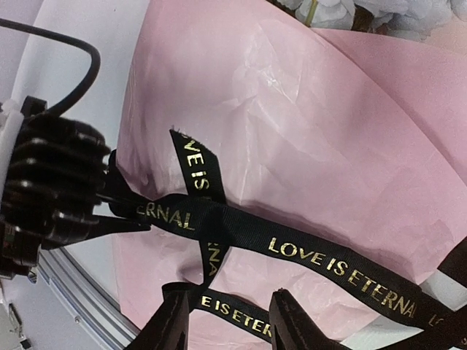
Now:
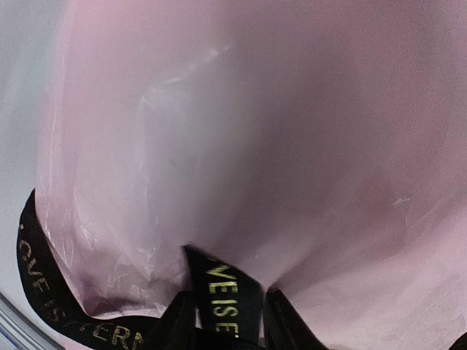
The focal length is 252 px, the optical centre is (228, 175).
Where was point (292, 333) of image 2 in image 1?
on the gripper
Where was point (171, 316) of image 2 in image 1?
on the gripper
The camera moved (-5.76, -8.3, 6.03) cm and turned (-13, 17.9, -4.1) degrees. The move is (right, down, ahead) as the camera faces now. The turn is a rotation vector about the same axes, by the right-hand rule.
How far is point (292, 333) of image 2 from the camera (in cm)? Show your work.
Match in image 1: it moves with the camera, so can't triangulate
Depth ≈ 6.3 cm
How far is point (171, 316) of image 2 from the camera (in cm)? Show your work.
Match in image 1: it moves with the camera, so can't triangulate
Depth ≈ 7.3 cm
